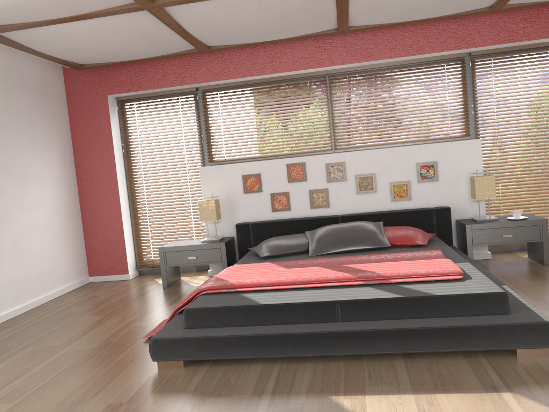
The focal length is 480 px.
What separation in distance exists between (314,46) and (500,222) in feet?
8.24

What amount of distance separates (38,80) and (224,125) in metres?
1.97

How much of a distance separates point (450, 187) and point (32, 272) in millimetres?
4190

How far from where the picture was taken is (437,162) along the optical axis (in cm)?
476

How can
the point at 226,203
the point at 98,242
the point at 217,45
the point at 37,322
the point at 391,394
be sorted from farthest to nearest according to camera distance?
1. the point at 98,242
2. the point at 226,203
3. the point at 217,45
4. the point at 37,322
5. the point at 391,394

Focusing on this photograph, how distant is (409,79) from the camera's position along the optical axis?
501 cm

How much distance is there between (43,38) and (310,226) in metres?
2.92

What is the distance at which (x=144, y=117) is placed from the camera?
5.54m

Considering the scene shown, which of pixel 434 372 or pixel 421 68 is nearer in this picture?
pixel 434 372

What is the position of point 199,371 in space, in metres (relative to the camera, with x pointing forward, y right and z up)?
(2.68, -0.42, -0.93)

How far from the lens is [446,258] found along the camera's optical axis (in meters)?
3.42

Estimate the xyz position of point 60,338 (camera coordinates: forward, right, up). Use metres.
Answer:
(3.52, -1.59, -0.98)

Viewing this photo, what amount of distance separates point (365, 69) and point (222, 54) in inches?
60.4

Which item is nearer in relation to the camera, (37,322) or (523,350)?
(523,350)

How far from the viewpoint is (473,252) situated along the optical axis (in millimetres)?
4787

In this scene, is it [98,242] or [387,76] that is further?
[98,242]

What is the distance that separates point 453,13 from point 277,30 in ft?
5.40

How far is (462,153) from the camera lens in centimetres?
472

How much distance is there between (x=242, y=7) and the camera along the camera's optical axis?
363 centimetres

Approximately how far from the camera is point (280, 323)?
2.77 m

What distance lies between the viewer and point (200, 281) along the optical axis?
5015mm

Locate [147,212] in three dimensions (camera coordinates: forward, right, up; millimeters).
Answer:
(5573, -1493, -79)

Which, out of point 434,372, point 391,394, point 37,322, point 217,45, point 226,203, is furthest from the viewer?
point 226,203
